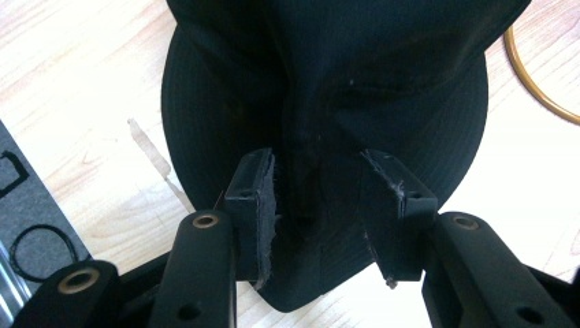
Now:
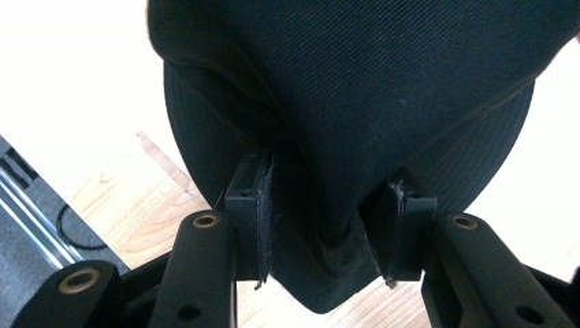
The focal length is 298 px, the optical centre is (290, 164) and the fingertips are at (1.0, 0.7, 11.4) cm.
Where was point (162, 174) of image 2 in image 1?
[145, 160]
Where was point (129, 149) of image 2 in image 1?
[117, 134]
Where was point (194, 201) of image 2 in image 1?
[172, 190]
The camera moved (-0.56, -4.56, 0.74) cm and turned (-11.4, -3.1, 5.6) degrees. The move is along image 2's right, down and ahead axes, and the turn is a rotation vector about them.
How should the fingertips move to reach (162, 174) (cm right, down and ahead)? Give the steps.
Same point in image 1: (145, 160)
Lens distortion: small
Corrected for the turn = (145, 160) rotated by (11.4, 3.1, -5.6) degrees = (160, 114)
Shift in y = 114 - 174 = -60 px
Pixels from centre = 114 - 164 = -50 px
Depth = (focal length · move down - pixels from centre · move ahead) / shift = (298 · (-4.56) - (-50) · 0.74) / (-60) = (-1358.88 - (-37)) / (-60) = -1321.88 / (-60) = 22.0 cm
Right of the camera = (x - centre x) · depth / focal length = (162 - 290) · 22.0 / 298 = -9.4 cm
Down from the camera = (y - centre y) · depth / focal length = (174 - 164) · 22.0 / 298 = 0.7 cm
From the fingertips = (right, down, depth) - fingertips = (-9.4, 0.7, 22.0) - (1.0, 0.7, 11.4) = (-10.4, 0.0, 10.6) cm
Between the fingers? no
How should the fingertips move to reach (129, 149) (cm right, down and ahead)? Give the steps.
Same point in image 1: (117, 134)
Lens distortion: small
Corrected for the turn = (117, 134) rotated by (11.4, 3.1, -5.6) degrees = (127, 91)
Shift in y = 91 - 149 = -58 px
Pixels from centre = 91 - 164 = -73 px
Depth = (focal length · move down - pixels from centre · move ahead) / shift = (298 · (-4.56) - (-73) · 0.74) / (-58) = (-1358.88 - (-54.02)) / (-58) = -1304.86 / (-58) = 22.5 cm
Right of the camera = (x - centre x) · depth / focal length = (129 - 290) · 22.5 / 298 = -12.2 cm
Down from the camera = (y - centre y) · depth / focal length = (149 - 164) · 22.5 / 298 = -1.1 cm
From the fingertips = (right, down, depth) - fingertips = (-12.2, -1.1, 22.5) - (1.0, 0.7, 11.4) = (-13.2, -1.8, 11.1) cm
Between the fingers? no
